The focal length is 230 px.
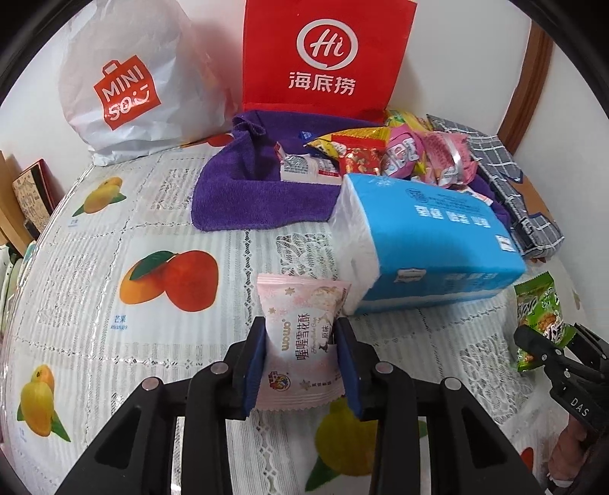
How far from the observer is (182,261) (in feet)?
0.531

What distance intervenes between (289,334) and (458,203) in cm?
15.7

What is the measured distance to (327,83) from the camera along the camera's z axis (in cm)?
25.9

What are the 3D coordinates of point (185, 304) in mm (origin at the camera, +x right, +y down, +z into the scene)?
(-77, 27, 142)

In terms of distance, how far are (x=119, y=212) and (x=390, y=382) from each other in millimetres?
267

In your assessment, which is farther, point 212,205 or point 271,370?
point 212,205

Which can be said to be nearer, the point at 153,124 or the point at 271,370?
the point at 271,370

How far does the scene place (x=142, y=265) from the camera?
15.4 centimetres

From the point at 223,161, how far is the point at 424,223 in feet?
0.546

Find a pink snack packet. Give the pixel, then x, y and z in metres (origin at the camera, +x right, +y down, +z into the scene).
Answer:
(301,305), at (0.000, 0.019, 0.112)

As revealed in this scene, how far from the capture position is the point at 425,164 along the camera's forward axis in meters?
0.241

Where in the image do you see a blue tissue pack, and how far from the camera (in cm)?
[430,236], 12.1 cm

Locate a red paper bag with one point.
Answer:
[327, 57]

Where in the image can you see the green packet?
[541, 312]

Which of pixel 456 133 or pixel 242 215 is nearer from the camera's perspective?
pixel 242 215

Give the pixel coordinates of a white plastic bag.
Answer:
[129,88]

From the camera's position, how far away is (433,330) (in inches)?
5.86

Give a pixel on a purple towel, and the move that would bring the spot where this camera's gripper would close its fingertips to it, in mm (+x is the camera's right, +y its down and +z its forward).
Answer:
(244, 190), offset (-42, -90, 36)

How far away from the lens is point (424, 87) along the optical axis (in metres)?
0.340

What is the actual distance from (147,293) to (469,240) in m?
0.226

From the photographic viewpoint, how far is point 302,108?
29.1cm

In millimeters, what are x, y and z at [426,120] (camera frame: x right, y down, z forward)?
(264, -304, 371)

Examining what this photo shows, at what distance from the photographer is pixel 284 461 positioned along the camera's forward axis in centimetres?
9.1
